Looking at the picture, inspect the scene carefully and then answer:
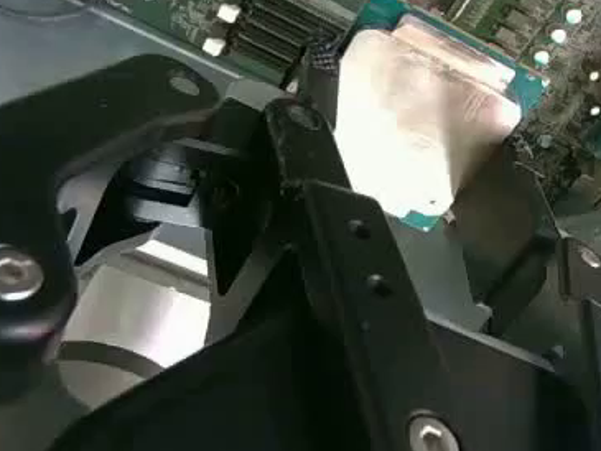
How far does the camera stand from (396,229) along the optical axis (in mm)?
320

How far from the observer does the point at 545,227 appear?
12.2 cm

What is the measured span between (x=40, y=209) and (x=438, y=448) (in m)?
0.047

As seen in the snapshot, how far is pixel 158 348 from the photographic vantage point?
415 millimetres

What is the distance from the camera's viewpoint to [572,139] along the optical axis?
0.356 meters

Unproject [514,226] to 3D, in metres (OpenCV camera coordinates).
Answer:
(0.043, 0.000, 0.129)

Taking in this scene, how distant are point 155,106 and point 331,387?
49 millimetres

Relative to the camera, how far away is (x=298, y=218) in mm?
89

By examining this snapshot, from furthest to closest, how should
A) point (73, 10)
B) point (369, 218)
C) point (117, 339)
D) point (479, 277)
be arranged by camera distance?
point (117, 339) → point (73, 10) → point (479, 277) → point (369, 218)

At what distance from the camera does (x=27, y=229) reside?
69 mm

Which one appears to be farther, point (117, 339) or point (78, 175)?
point (117, 339)

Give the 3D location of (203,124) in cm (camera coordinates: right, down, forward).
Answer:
(-1.5, -1.6, 10.4)

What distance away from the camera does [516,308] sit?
0.118 m

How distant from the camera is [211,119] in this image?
0.106 meters

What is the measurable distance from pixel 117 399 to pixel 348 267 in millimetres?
29

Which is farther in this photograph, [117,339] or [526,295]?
[117,339]

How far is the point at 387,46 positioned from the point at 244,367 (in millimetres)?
83

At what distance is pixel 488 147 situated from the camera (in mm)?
147

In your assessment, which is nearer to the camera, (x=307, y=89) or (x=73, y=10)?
(x=307, y=89)

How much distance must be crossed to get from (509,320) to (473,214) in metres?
0.035

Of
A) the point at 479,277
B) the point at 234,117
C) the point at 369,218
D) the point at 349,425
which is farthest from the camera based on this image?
the point at 479,277

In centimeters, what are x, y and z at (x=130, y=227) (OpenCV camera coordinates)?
(-2.6, 0.0, 10.3)
